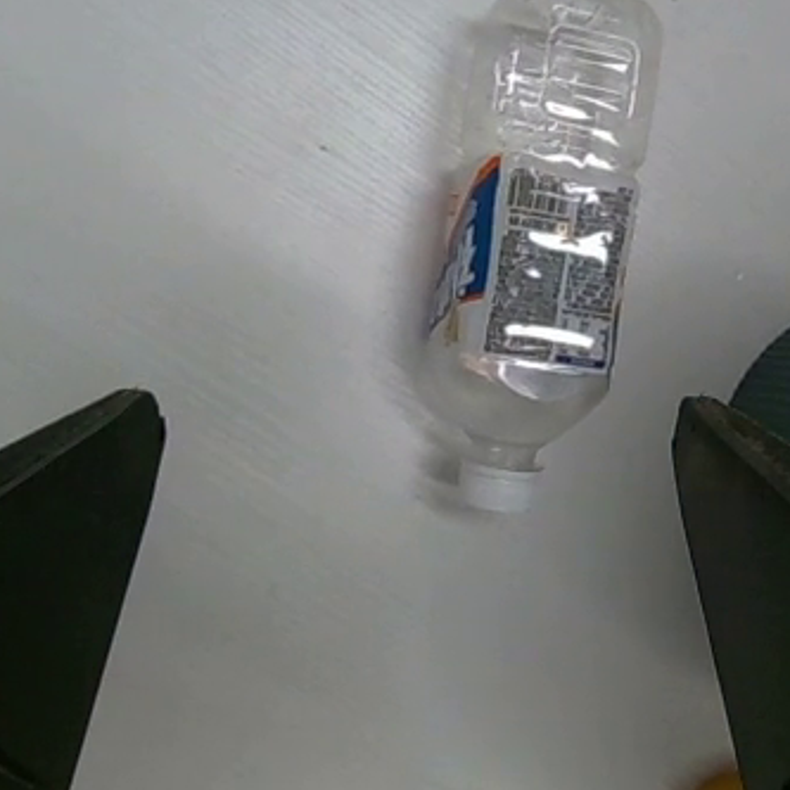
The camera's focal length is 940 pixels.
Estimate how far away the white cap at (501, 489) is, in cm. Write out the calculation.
True span ≈ 2.7 cm
Edge pixels: (458, 483), (531, 494)
Span in pixels = √((531 − 458)² + (494 − 483)²) = 74 px
Depth = focal length × true span / span in pixels = 940 × 2.7 / 74 = 34.3 cm
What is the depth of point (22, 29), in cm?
34.2
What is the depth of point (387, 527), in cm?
37.9
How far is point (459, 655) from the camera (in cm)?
38.8
